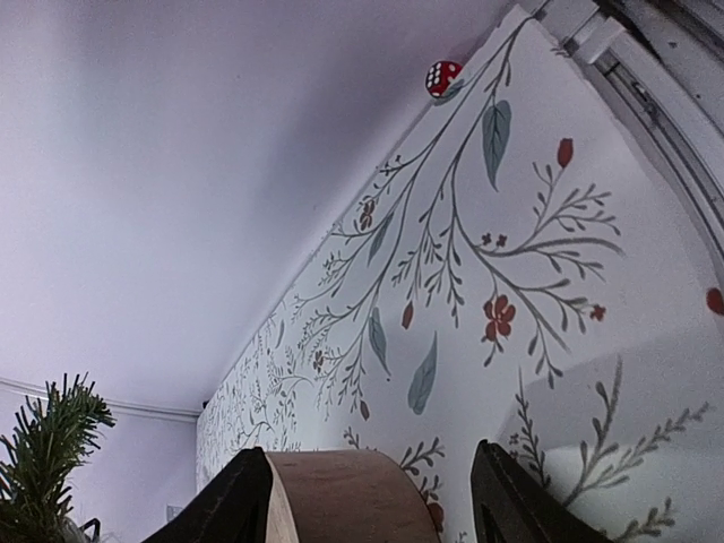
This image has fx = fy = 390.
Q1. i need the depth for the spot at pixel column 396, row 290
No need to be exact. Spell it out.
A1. one hundred sixty-five millimetres

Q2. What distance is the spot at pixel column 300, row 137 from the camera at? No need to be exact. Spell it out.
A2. two hundred eighteen millimetres

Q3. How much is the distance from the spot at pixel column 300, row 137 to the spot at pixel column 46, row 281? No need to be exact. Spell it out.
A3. three hundred forty-seven millimetres

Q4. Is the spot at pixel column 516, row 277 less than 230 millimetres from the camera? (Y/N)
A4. Y

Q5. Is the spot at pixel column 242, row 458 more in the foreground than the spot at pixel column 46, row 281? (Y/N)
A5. Y

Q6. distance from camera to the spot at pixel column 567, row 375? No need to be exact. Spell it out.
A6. eighty-five millimetres

